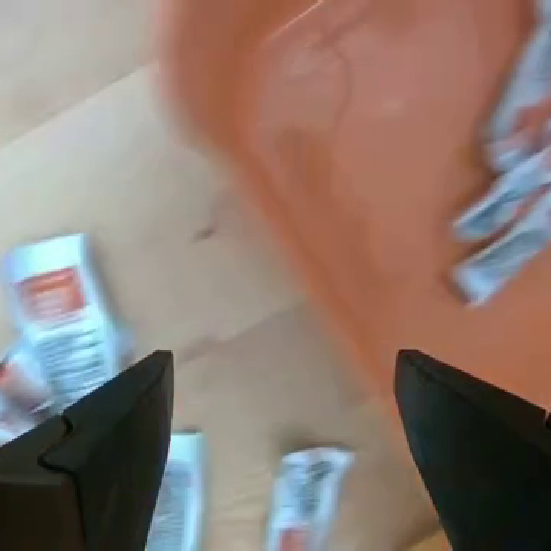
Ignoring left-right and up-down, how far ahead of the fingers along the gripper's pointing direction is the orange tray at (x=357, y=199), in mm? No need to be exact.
Along the gripper's pointing direction, the orange tray at (x=357, y=199) lies ahead of the fingertips by 74 mm.

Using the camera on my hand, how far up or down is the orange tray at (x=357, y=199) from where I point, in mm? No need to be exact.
For the arm to point straight at the orange tray at (x=357, y=199), its up/down shift in the gripper's own frame is 23 mm up.

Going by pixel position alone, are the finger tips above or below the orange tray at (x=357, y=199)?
In the photo, the finger tips are below the orange tray at (x=357, y=199).

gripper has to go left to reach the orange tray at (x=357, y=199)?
No.

